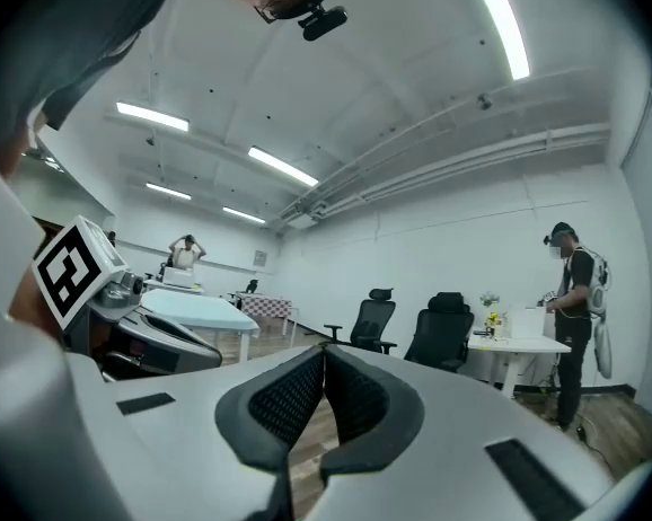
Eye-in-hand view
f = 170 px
Question: How far does point (293, 298) lie from the point of view of this shot?
A) 3967 cm B) 953 cm C) 1944 cm D) 467 cm
Answer: D) 467 cm

Question: If I'm looking through this camera, how far away is point (366, 320)?
A) 324 cm B) 186 cm C) 564 cm D) 107 cm
Answer: B) 186 cm

Question: what is distance of point (406, 232) to the camera
A) 264 cm B) 130 cm C) 375 cm D) 185 cm
Answer: A) 264 cm

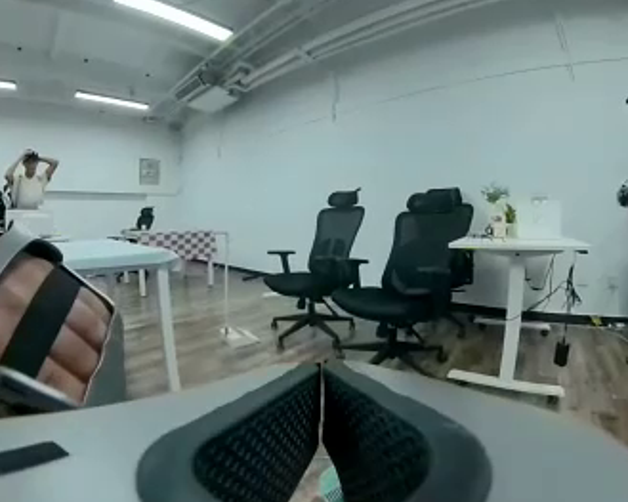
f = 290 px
Question: How far does point (84, 264) lie from the point of view of this shot?
A) 296 cm B) 55 cm C) 169 cm D) 96 cm
Answer: D) 96 cm

Question: If I'm looking through this camera, how far away is point (449, 138)?
A) 236 cm B) 941 cm C) 471 cm
Answer: A) 236 cm

Question: what is distance of point (168, 361) to the camera
A) 279 cm B) 133 cm
Answer: B) 133 cm

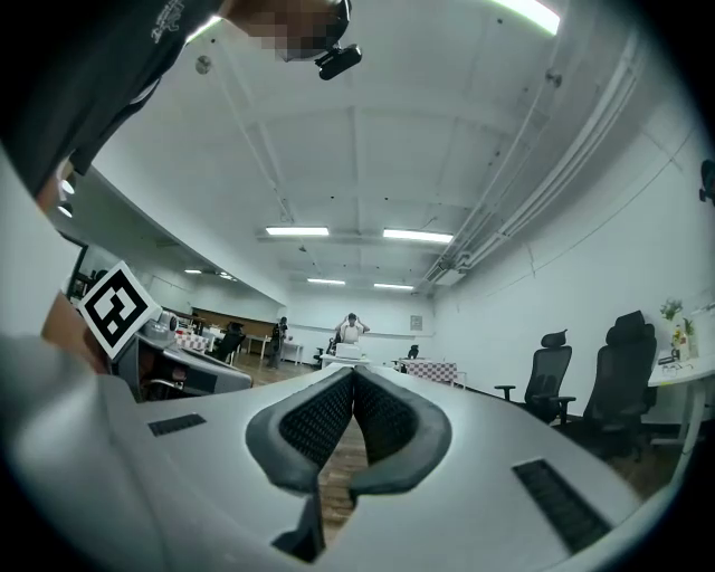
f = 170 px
Question: How far does point (326, 283) lie from the point of view of this shot?
A) 584 cm B) 977 cm
Answer: A) 584 cm

Question: If I'm looking through this camera, how far away is point (325, 282)?
A) 571 cm B) 905 cm
Answer: A) 571 cm

Question: what is distance of point (445, 336) to the camera
A) 262 cm B) 468 cm
Answer: B) 468 cm

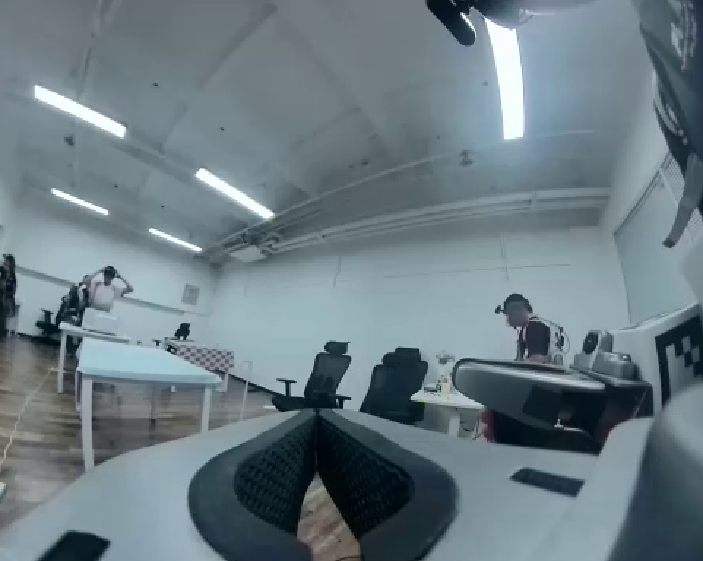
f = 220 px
Question: How far does point (274, 295) lie from the point of view of this shot?
A) 101 cm B) 207 cm C) 881 cm D) 427 cm
Answer: D) 427 cm

Question: If I'm looking through this camera, how far away is point (168, 200)?
A) 571 cm B) 347 cm
Answer: B) 347 cm

Question: what is distance of point (445, 250) to the camera
A) 140 cm B) 299 cm C) 437 cm D) 205 cm
Answer: B) 299 cm

